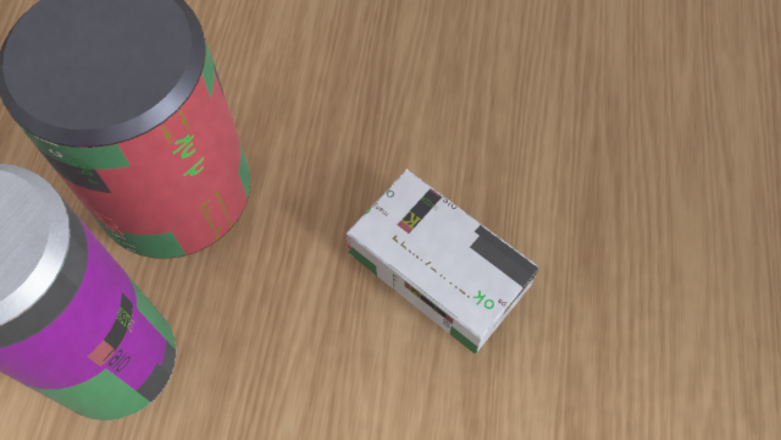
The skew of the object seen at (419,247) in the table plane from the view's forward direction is 50°.
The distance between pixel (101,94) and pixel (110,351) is 3.5 inches.
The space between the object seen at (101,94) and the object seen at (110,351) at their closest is 0.8 inches.
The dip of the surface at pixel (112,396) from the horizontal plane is 90°.
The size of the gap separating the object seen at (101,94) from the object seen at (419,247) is 2.1 inches.
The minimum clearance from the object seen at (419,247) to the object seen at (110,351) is 3.4 inches.
